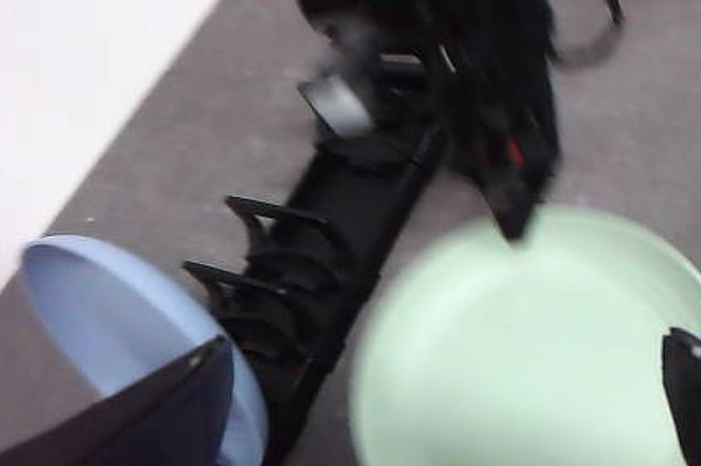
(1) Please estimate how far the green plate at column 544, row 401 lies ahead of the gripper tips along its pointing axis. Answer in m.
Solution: around 0.217 m
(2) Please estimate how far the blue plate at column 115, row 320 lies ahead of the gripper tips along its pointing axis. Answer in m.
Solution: around 0.334 m
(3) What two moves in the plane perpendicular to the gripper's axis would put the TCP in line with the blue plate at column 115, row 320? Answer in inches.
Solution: 8.9 in to the left, 7.0 in down
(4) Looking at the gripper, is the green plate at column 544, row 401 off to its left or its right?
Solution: right
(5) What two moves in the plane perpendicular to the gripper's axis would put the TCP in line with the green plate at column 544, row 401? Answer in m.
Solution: 0.050 m to the right, 0.162 m down
